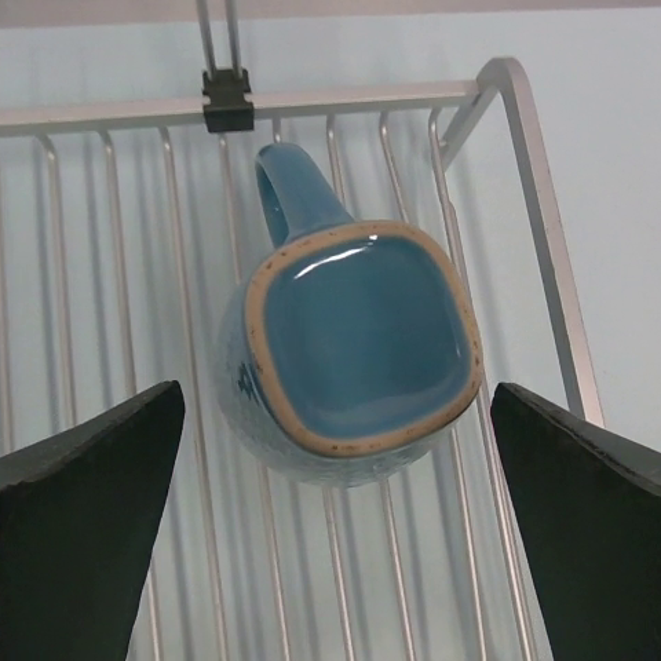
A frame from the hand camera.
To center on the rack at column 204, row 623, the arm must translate left.
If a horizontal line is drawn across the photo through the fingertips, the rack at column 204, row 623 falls below it.
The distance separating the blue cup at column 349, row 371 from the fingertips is 35 mm.
